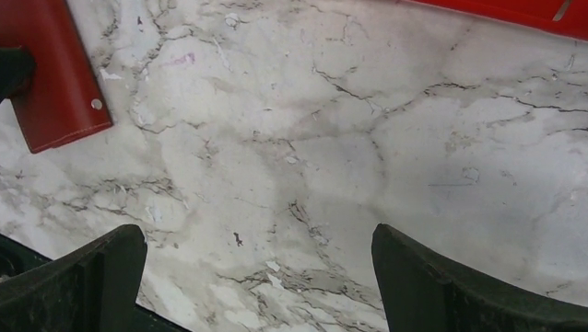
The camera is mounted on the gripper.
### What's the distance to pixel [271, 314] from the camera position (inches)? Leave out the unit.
10

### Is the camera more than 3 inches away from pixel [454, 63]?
yes

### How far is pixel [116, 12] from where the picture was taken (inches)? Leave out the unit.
9

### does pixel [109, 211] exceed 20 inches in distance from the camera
no

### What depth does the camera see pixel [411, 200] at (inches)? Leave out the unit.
7

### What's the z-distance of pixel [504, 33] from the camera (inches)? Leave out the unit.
6

